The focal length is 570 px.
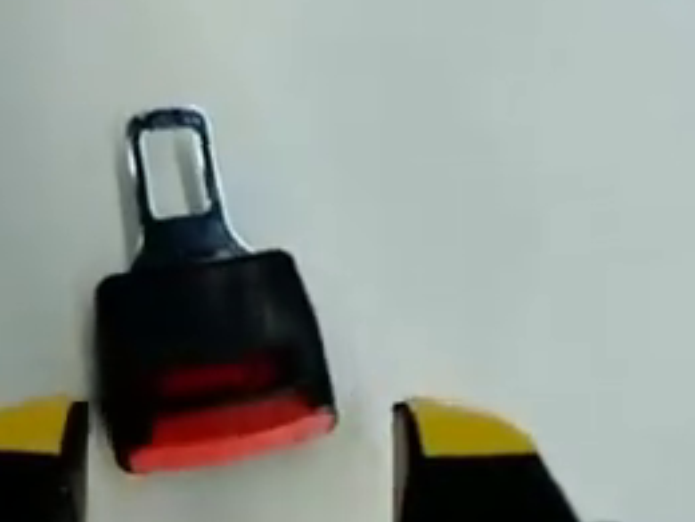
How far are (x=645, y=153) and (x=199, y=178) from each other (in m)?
0.18

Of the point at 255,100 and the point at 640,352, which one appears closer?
the point at 255,100

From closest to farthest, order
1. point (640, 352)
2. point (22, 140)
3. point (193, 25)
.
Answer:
point (22, 140) < point (193, 25) < point (640, 352)

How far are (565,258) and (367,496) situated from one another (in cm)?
9.9

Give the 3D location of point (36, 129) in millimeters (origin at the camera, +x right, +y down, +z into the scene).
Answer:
(-85, -35, 136)

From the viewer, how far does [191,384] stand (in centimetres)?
11.5

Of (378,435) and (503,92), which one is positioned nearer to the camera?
(378,435)

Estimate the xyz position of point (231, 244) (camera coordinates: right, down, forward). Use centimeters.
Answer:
(-2.9, -0.4, 14.1)

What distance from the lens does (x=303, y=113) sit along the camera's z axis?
0.537 feet

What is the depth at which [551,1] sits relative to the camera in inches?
8.48

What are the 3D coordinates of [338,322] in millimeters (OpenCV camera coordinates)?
(-2, 17, 154)

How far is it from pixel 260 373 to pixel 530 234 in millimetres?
105

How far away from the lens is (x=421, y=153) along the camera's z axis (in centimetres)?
17.4

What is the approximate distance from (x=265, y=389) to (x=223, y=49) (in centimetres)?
10.2

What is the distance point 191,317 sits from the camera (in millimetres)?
120

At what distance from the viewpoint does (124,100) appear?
14.6 cm

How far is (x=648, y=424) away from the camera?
184 millimetres

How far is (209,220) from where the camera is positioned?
0.14 m

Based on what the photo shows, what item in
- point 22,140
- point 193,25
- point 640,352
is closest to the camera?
point 22,140

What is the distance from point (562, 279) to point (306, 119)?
0.329ft

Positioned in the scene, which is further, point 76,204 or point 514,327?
point 514,327

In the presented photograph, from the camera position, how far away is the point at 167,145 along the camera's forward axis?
148 mm

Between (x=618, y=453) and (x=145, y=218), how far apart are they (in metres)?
0.17
